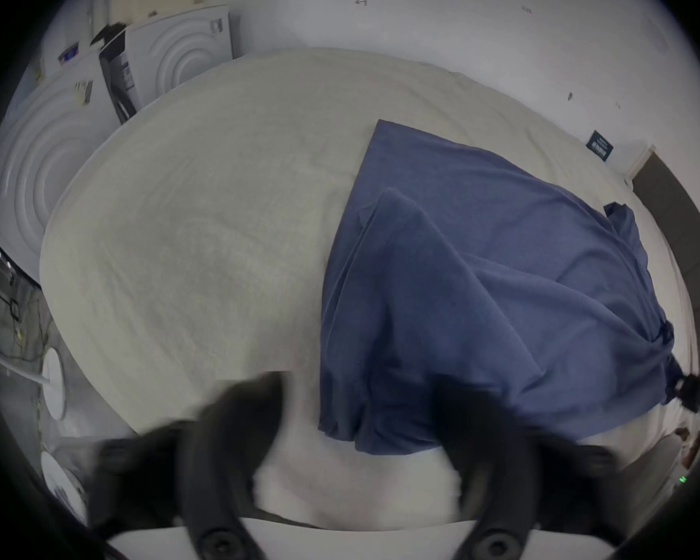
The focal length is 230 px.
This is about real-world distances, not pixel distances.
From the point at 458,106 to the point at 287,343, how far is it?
1.568ft

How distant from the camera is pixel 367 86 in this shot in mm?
311

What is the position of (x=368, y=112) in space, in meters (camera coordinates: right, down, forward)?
(0.023, -0.230, 0.255)

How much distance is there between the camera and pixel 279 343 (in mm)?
128

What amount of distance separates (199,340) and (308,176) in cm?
15.8

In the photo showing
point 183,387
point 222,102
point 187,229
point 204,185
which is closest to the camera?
point 183,387

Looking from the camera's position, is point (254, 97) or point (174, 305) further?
point (254, 97)

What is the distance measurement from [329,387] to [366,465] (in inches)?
2.06

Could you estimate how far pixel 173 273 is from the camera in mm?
142

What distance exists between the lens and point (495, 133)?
27.6 cm

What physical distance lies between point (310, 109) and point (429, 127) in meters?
0.17

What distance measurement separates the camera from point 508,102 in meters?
0.47

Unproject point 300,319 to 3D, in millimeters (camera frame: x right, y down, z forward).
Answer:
(-30, 24, 135)

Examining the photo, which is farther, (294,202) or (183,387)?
(294,202)

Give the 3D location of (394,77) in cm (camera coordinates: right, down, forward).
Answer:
(9.4, -45.3, 36.5)

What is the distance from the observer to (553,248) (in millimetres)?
171

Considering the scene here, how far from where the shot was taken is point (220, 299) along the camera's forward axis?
0.14m

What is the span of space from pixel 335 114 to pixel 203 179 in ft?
0.60

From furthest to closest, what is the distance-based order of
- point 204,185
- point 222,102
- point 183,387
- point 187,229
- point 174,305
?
point 222,102 → point 204,185 → point 187,229 → point 174,305 → point 183,387

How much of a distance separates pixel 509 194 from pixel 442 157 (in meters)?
0.09

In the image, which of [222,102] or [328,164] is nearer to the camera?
[328,164]

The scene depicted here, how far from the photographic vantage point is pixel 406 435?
0.10m

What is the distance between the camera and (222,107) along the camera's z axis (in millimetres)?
264
